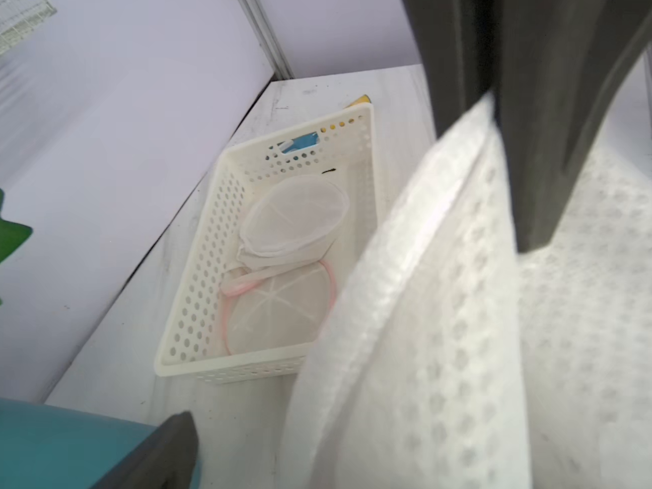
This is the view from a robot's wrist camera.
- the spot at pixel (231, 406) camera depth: 0.400 m
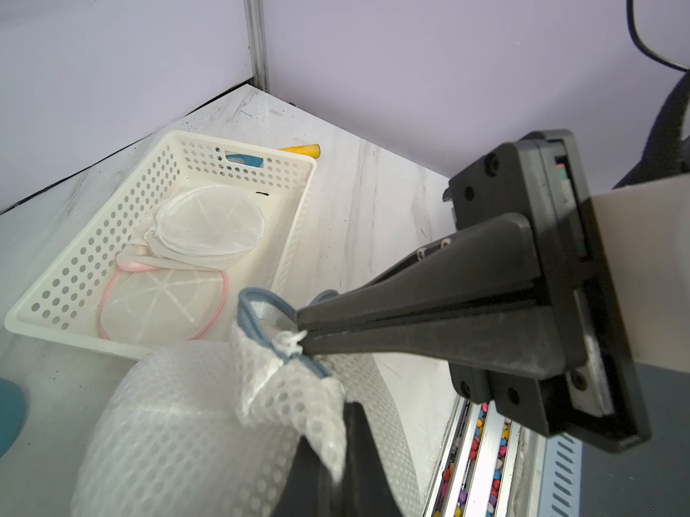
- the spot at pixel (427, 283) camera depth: 0.096 m
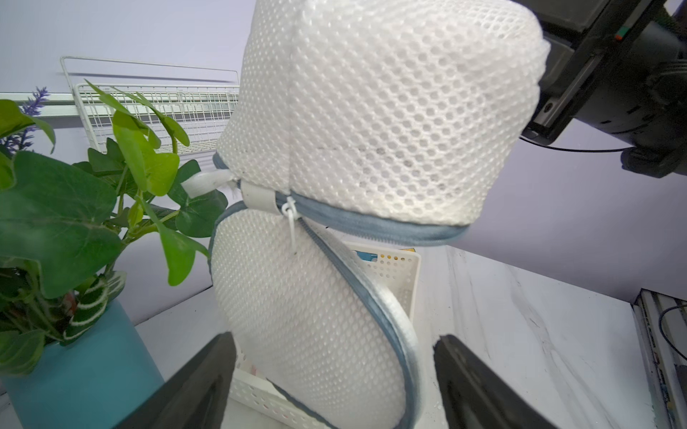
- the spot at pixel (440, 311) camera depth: 0.481 m
